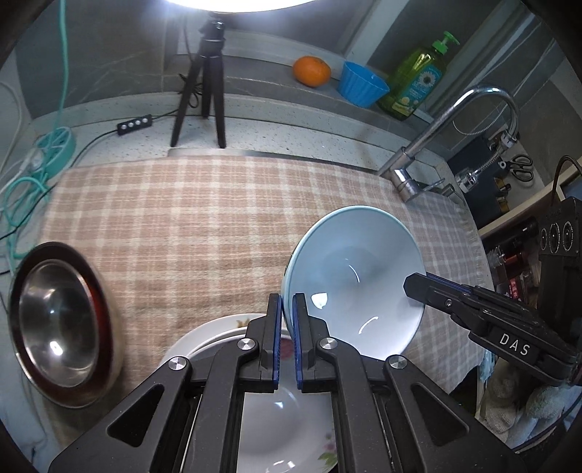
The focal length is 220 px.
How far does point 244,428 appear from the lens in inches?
6.35

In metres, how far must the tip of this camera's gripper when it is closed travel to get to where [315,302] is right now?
0.03

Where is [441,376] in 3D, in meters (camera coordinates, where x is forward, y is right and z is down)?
(0.276, 0.277, 0.242)

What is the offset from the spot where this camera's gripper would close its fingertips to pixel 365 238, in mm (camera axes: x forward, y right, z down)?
(25, 57, -37)

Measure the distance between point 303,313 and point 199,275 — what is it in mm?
158

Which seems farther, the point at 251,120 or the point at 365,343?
the point at 251,120

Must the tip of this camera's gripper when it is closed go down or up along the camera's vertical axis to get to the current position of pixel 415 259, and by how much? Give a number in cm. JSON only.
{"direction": "up", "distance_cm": 2.2}

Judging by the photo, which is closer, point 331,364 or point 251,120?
point 331,364

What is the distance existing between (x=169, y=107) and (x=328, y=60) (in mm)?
365

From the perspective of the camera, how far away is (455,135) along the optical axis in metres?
0.51

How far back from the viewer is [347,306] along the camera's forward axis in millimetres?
159

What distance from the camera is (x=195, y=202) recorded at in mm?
254

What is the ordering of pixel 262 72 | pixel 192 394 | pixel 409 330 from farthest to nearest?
pixel 262 72, pixel 409 330, pixel 192 394

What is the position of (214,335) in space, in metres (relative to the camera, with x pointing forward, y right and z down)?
(0.181, -0.065, 0.084)

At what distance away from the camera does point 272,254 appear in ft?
0.85

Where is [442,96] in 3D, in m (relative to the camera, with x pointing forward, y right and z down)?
(0.495, 0.522, -0.490)

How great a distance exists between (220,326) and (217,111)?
0.938 feet

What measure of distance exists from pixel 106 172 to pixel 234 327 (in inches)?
10.62

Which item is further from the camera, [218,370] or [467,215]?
[467,215]

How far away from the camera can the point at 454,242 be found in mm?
423

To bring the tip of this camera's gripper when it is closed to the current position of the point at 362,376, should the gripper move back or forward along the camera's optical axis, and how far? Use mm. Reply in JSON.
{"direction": "back", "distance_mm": 70}

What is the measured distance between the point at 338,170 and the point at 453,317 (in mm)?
299

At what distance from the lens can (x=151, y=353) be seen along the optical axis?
6.88 inches

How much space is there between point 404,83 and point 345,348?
1.793ft

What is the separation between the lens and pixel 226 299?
22.2 cm

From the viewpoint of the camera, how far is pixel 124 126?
0.911 ft

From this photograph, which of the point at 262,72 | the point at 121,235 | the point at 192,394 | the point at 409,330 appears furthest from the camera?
the point at 262,72
